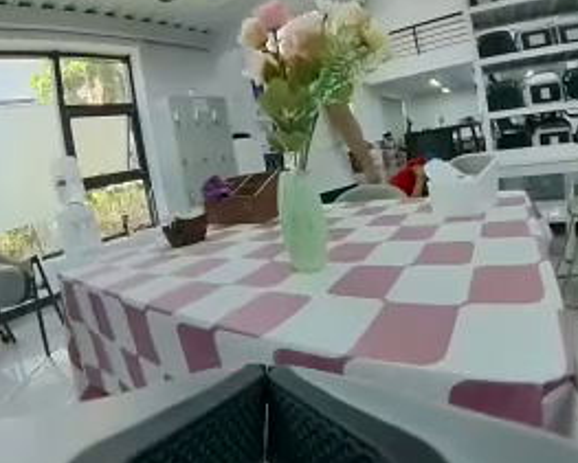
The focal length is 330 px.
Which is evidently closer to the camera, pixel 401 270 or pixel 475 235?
pixel 401 270

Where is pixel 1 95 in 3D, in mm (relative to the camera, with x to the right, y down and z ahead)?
(-2912, -1333, 2500)

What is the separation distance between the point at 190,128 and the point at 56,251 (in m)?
2.01

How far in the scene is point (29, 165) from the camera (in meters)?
2.83

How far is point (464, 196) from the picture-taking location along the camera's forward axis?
503 millimetres

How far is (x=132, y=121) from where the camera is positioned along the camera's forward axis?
370.3 cm

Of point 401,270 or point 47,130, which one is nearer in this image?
point 401,270

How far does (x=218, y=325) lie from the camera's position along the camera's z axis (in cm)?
30.9

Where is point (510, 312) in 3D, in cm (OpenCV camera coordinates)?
(17.2, 6.5, 23.1)

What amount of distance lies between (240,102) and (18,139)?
304.8 cm

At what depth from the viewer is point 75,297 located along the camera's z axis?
1.811ft

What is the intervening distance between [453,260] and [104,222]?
3910 millimetres

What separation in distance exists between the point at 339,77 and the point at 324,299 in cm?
22.5

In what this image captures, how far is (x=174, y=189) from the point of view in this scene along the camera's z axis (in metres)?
3.52

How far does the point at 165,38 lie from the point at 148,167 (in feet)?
5.46

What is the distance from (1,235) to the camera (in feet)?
8.73

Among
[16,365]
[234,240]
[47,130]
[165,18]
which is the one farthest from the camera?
[165,18]

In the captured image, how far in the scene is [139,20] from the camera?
3250 millimetres

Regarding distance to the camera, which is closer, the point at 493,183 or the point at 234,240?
the point at 493,183

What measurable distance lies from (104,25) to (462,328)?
414.4 centimetres

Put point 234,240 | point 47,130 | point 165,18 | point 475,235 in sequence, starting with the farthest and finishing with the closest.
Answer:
point 165,18, point 47,130, point 234,240, point 475,235

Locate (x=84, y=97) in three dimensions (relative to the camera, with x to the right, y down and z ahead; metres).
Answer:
(-2.332, -1.507, 3.204)

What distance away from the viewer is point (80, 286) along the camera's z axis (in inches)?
20.51
